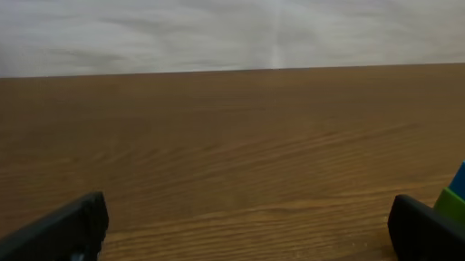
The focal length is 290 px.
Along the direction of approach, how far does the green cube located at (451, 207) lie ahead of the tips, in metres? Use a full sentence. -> In the gripper's forward direction, the gap from the tips to the green cube located at (451, 207) measures 0.111 metres.
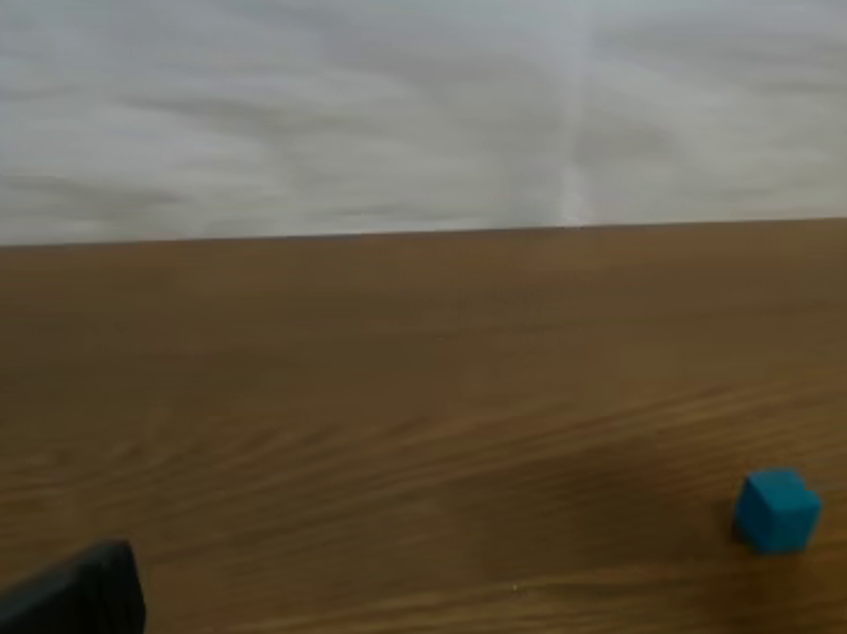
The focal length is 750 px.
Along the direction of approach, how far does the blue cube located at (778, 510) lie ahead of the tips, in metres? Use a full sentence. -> In the gripper's forward direction, the gap from the tips to the blue cube located at (778, 510) measures 0.200 metres.
